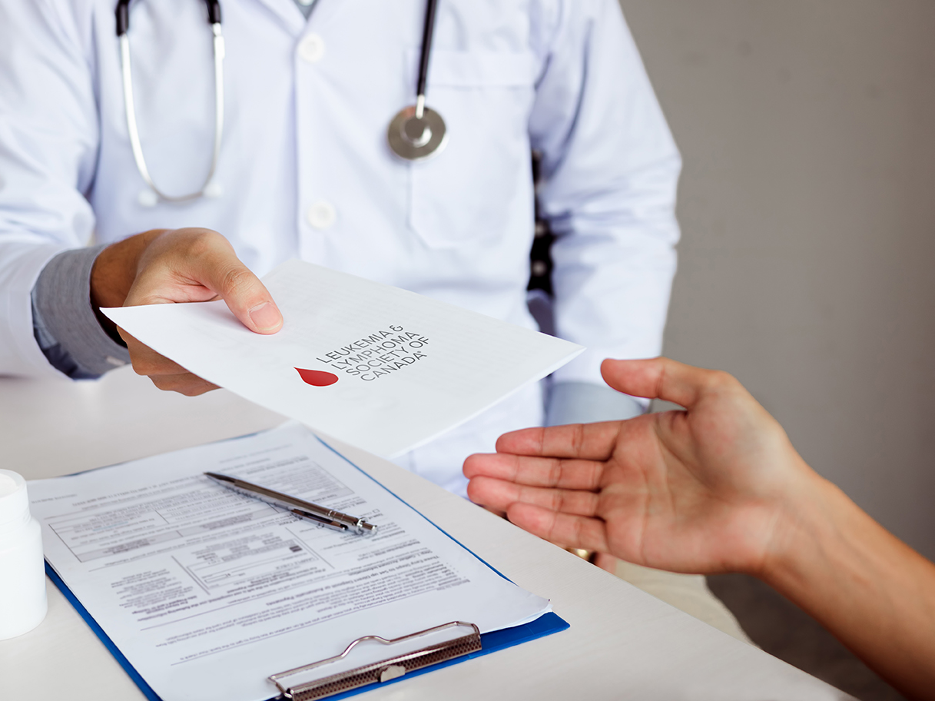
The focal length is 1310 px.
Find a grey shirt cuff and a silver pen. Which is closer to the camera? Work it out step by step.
Grey shirt cuff: pixel (72, 317), depth ≈ 90.1 cm
Silver pen: pixel (296, 506), depth ≈ 75.3 cm
Compare the depths: 75.3 < 90.1
Answer: silver pen
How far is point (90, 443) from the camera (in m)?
0.865
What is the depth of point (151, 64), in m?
1.038
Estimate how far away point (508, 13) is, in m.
1.075
